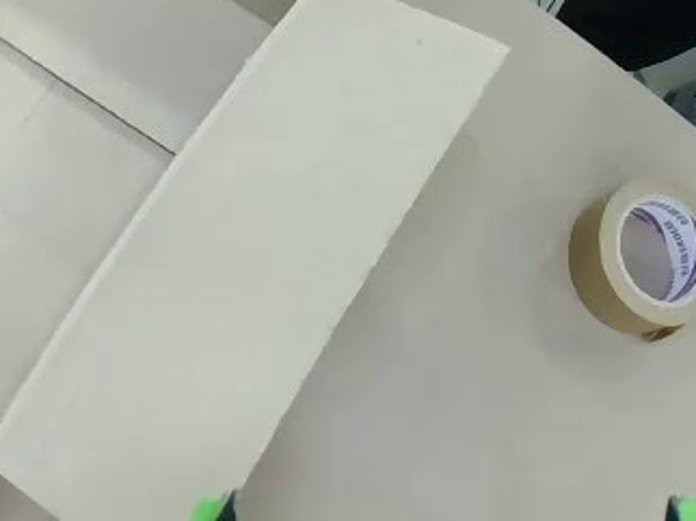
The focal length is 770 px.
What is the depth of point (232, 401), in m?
0.38
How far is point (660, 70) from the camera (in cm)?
173.1
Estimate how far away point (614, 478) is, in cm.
54.7
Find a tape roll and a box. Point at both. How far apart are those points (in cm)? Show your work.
Tape roll: at (647, 256), depth: about 58.5 cm
Box: at (74, 158), depth: about 48.0 cm
Offset across the image: about 41.5 cm
Depth offset = 58.5 - 48.0 = 10.5 cm
Distance = sqrt(offset across the image^2 + depth offset^2) = sqrt(41.5^2 + 10.5^2) = 42.8 cm
